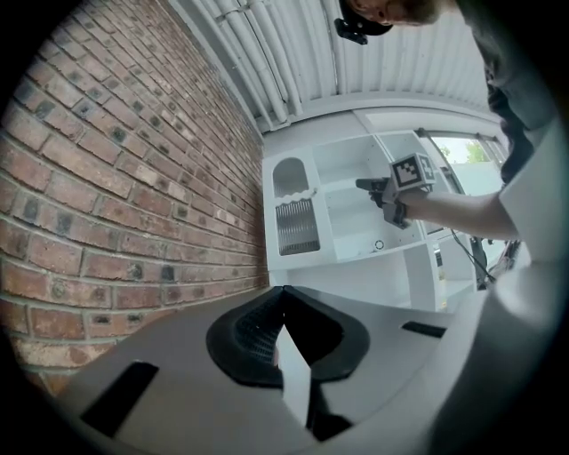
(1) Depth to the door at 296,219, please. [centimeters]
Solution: 68.6
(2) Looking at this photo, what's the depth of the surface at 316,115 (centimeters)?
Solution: 116.6
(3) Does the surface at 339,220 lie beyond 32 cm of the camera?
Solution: yes
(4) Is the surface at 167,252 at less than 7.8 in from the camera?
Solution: no
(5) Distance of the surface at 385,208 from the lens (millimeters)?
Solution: 279
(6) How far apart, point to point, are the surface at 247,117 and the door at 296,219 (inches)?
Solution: 39.7
